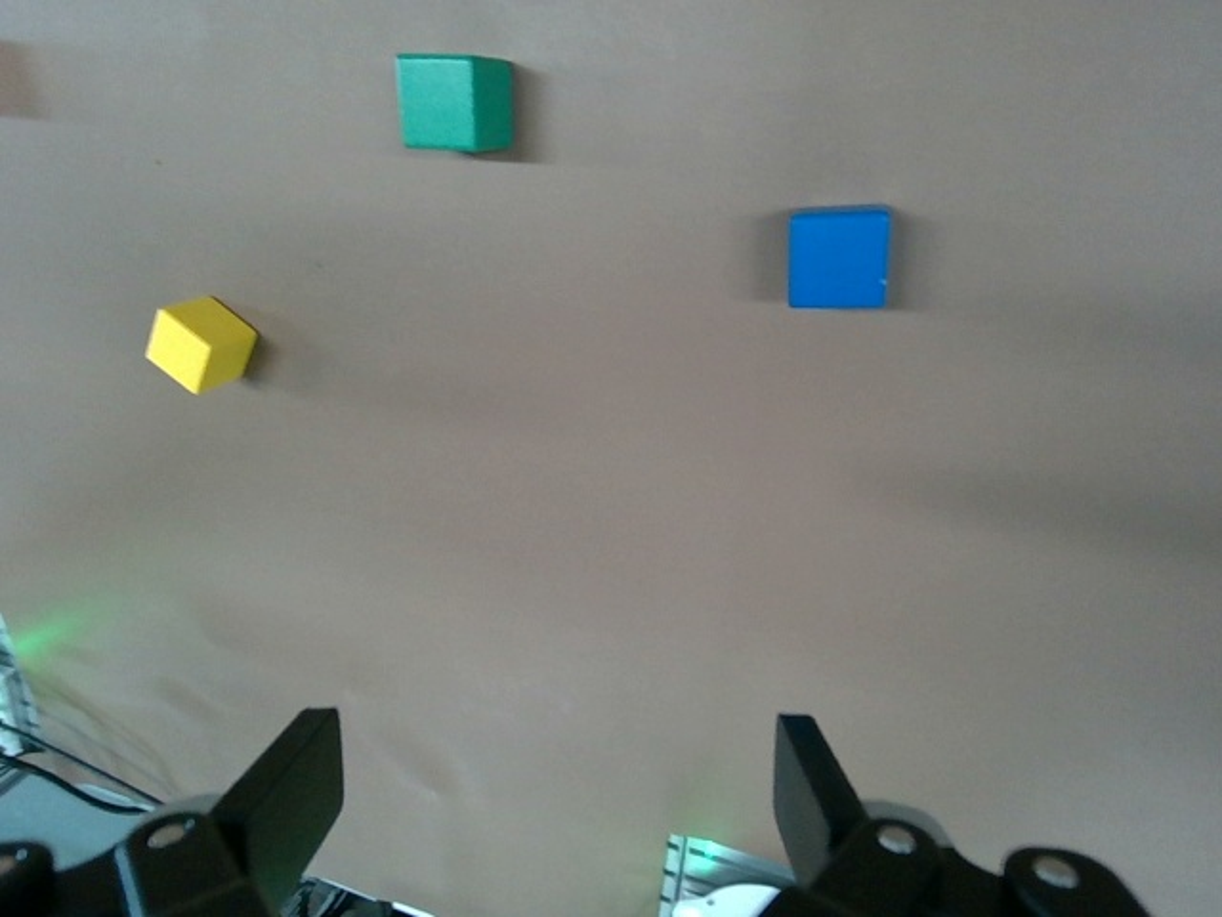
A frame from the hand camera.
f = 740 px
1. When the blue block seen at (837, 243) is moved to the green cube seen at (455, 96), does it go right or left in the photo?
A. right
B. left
B.
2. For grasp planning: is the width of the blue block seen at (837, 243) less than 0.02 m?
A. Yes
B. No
B.
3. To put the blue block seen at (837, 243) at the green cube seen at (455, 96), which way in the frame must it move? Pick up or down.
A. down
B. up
B.
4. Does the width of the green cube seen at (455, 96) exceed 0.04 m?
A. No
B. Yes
B.
